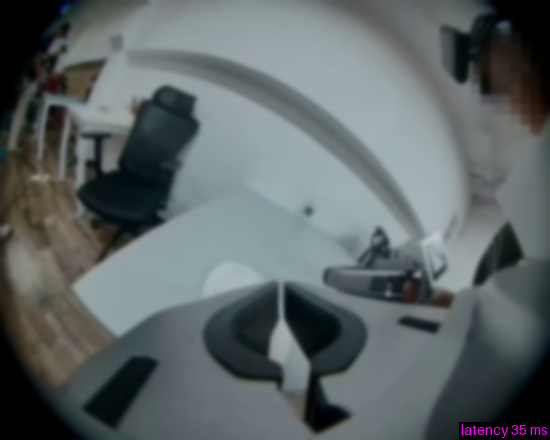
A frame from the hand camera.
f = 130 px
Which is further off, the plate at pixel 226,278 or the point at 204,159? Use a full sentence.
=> Of the plate at pixel 226,278 and the point at 204,159, the one with the larger depth is the point at 204,159.
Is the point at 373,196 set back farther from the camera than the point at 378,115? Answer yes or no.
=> Yes.
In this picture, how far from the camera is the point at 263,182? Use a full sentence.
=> The point at 263,182 is at a depth of 93.2 cm.
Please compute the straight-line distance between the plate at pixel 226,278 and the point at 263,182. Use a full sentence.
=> The 3D distance between the plate at pixel 226,278 and the point at 263,182 comes to 82.9 cm.
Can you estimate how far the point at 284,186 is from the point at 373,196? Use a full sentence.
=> The straight-line distance between the point at 373,196 and the point at 284,186 is 79.8 cm.
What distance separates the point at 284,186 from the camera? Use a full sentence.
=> Seen from the camera, the point at 284,186 lies at a depth of 94.9 cm.
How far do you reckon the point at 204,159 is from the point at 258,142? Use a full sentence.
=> The distance from the point at 204,159 to the point at 258,142 is 42.8 cm.
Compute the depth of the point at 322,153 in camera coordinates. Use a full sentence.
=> Looking through the camera, the point at 322,153 is about 86.9 cm away.
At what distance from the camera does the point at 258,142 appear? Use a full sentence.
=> The camera is separated from the point at 258,142 by 83.3 cm.
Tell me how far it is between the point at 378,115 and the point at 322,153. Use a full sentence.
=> Measured point to point, the point at 378,115 and the point at 322,153 are 51.8 cm apart.
